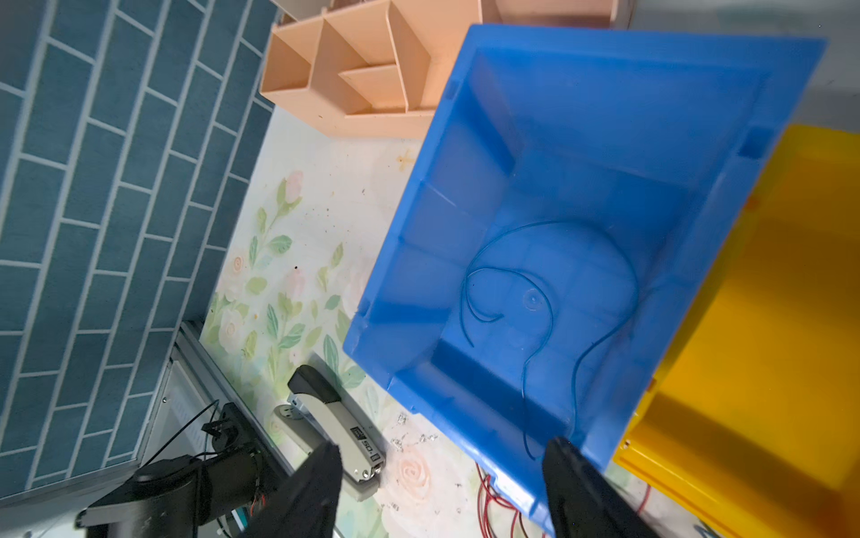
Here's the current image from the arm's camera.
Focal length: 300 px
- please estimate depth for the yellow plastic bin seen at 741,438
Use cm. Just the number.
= 18.4
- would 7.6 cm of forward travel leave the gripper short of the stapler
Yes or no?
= Yes.
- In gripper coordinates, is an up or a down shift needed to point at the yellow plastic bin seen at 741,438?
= down
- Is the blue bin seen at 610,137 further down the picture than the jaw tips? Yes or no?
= No.
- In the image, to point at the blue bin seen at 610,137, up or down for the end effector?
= up
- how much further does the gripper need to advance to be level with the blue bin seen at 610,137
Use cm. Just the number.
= 14.6
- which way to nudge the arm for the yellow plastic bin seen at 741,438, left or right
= right
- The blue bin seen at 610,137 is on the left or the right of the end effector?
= right
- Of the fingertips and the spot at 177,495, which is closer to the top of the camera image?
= The fingertips.
